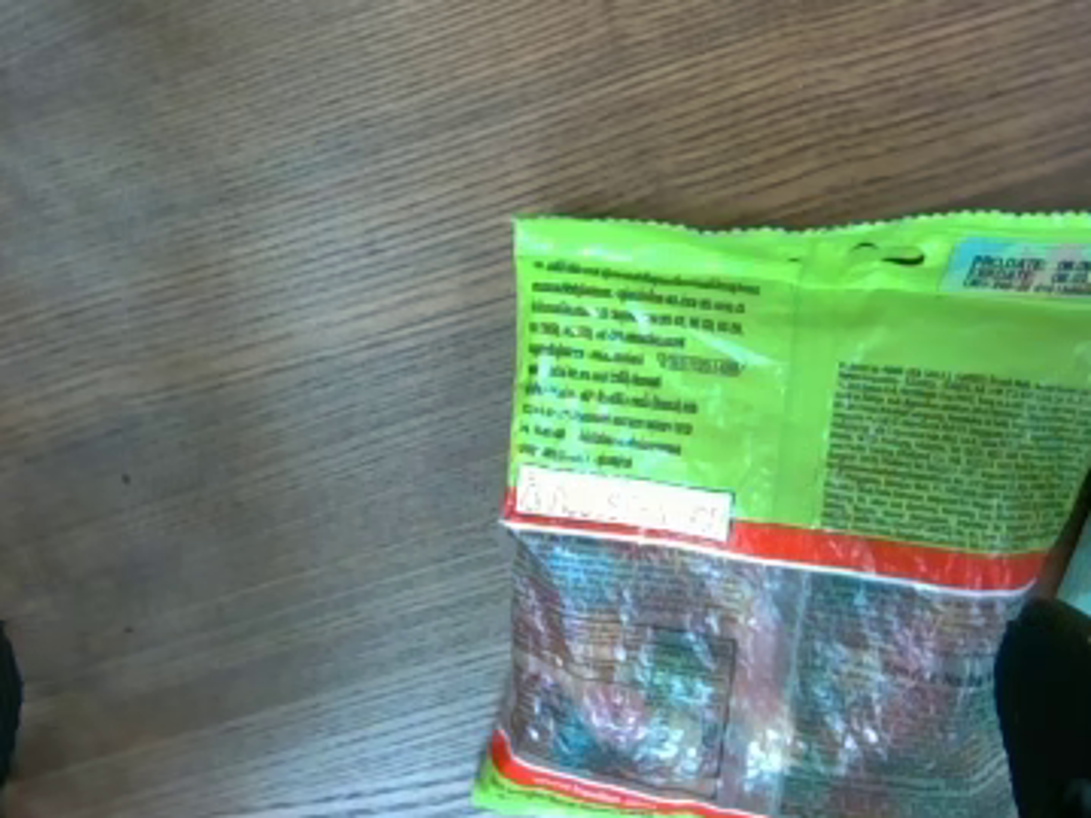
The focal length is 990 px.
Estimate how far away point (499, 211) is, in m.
0.25
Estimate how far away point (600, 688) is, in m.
0.24
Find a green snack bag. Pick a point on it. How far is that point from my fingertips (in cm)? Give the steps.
Where the fingertips would meet: pixel (504, 657), depth ≈ 9.5 cm
Green snack bag: pixel (815, 515), depth ≈ 22.1 cm
Ahead = object depth - fingertip depth = 22.1 - 9.5 = 12.6 cm
Right of the fingertips ≈ 6.9 cm
Down from the fingertips ≈ 1.3 cm
Distance = √(ahead² + right² + down²) = √(12.6² + 6.9² + 1.3²) = 14.4 cm
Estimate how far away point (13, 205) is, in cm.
27.2
